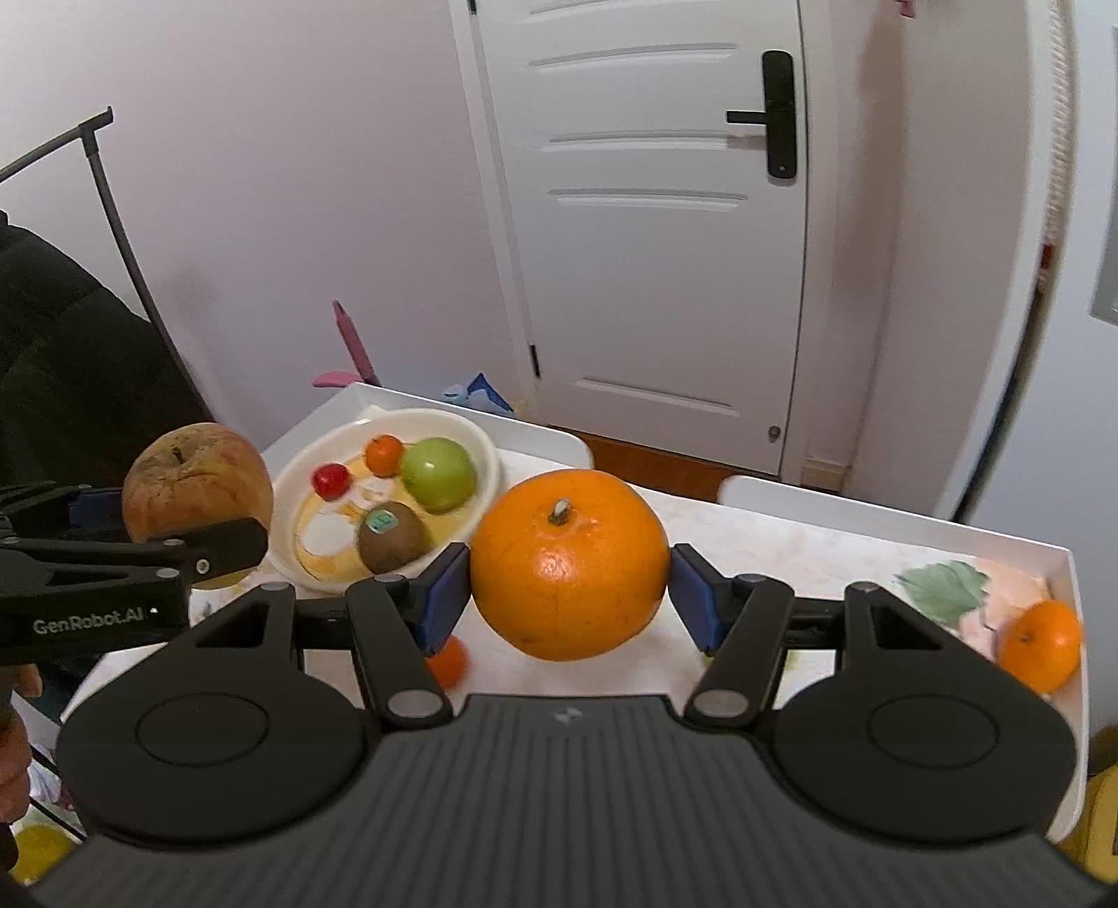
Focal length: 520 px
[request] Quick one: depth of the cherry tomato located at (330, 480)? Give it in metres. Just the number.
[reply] 0.405
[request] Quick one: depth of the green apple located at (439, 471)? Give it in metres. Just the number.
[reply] 0.367
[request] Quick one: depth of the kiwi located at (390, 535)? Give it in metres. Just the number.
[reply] 0.327
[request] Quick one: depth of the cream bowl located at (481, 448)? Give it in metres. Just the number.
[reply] 0.408
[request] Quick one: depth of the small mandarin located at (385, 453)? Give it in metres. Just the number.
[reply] 0.418
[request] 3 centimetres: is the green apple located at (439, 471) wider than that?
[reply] yep
